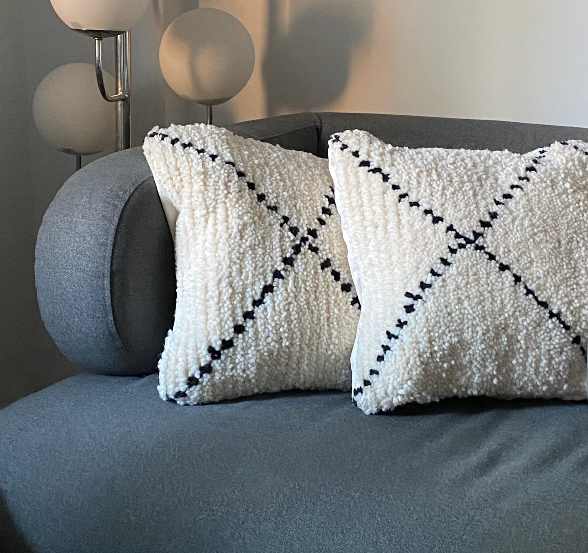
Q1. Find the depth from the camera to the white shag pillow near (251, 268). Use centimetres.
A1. Somewhere near 183.5 centimetres.

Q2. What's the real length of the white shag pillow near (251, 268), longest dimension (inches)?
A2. About 17.7 inches, I think.

